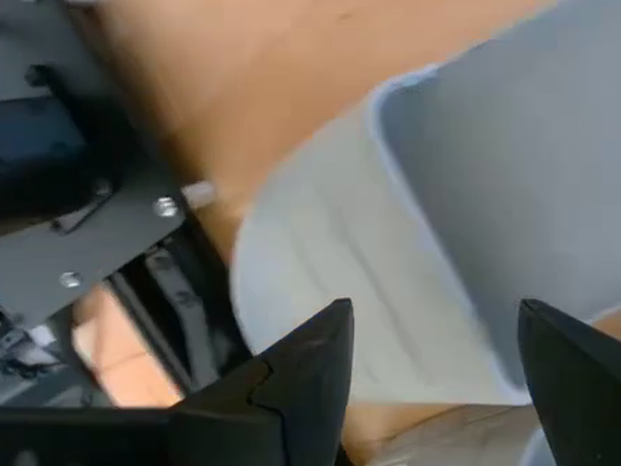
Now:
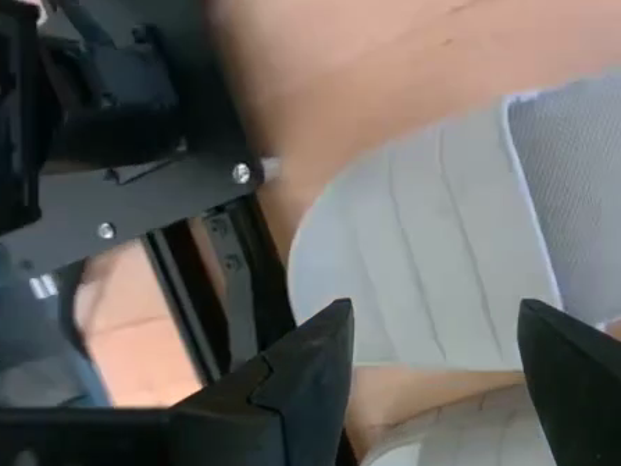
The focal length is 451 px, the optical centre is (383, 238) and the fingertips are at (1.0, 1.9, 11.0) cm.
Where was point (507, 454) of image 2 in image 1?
out of view
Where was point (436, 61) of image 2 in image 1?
[338, 42]
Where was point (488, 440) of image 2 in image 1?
[467, 459]
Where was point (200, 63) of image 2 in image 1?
[99, 96]
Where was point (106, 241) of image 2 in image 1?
[73, 288]
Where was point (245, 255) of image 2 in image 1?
[193, 290]
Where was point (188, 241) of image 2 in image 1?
[148, 278]
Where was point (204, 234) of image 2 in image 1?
[154, 272]
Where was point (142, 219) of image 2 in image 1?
[97, 263]
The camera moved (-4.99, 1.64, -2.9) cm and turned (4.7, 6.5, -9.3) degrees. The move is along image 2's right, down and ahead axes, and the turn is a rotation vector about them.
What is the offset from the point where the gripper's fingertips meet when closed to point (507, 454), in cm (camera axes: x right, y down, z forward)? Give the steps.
In image 1: out of view, so can't triangulate
Estimated depth ≈ 19.0 cm
Right of the camera = (x - centre x) × depth / focal length = (507 - 383) × 19.0 / 451 = 5.2 cm
Down from the camera = (y - centre y) × depth / focal length = (454 - 238) × 19.0 / 451 = 9.1 cm
From the fingertips = (right, down, depth) - fingertips = (5.2, 9.1, 19.0) - (1.0, 1.9, 11.0) = (4.2, 7.2, 8.0) cm
If I closed now, would that point be between the fingertips? no
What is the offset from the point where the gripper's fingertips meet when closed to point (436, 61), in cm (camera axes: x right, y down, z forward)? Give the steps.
In image 1: (338, 42)
Lens distortion: small
With the camera's turn undone = (338, 42) rotated by (-4.7, -6.5, 9.3) degrees = (317, 73)
Shift in x = 317 - 436 = -119 px
Pixels from centre = 317 - 383 = -66 px
Depth = (focal length × move right - pixels from centre × move ahead) / shift = (451 × (-4.99) - (-66) × (-2.9)) / (-119) = (-2250.49 - 191.4) / (-119) = -2441.89 / (-119) = 20.5 cm
Right of the camera = (x - centre x) × depth / focal length = (436 - 383) × 20.5 / 451 = 2.4 cm
Down from the camera = (y - centre y) × depth / focal length = (61 - 238) × 20.5 / 451 = -8.0 cm
From the fingertips = (right, down, depth) - fingertips = (2.4, -8.0, 20.5) - (1.0, 1.9, 11.0) = (1.4, -9.9, 9.5) cm
If I closed now, would that point be between the fingertips? no
